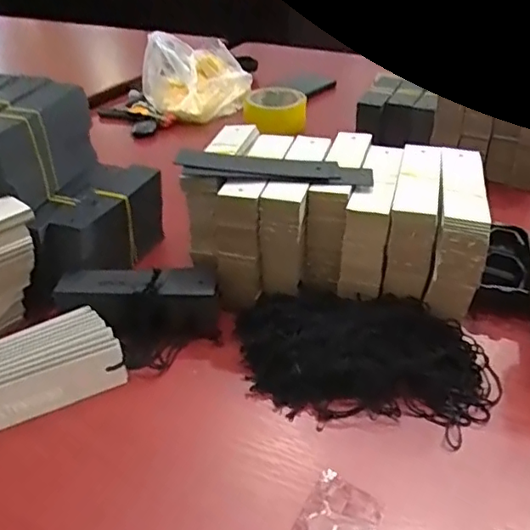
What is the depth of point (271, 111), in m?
0.853
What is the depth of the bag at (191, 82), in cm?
89.9
